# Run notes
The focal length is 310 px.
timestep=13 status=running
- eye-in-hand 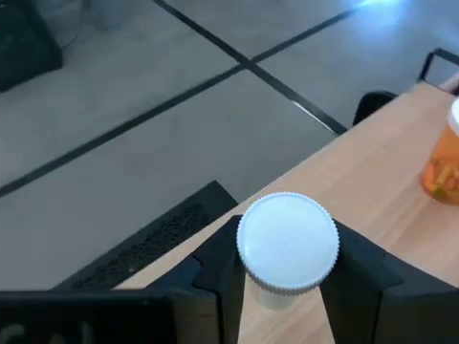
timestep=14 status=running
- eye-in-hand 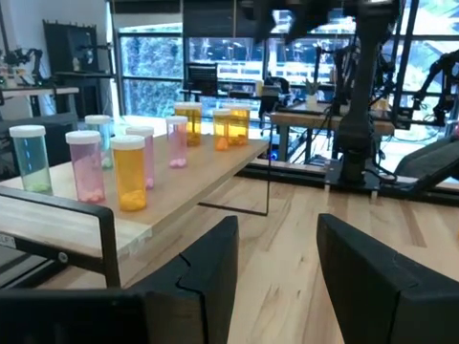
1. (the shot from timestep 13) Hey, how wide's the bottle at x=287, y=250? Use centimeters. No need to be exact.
2
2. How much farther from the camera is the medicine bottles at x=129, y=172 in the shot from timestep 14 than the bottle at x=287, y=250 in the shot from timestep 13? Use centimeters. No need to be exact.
19
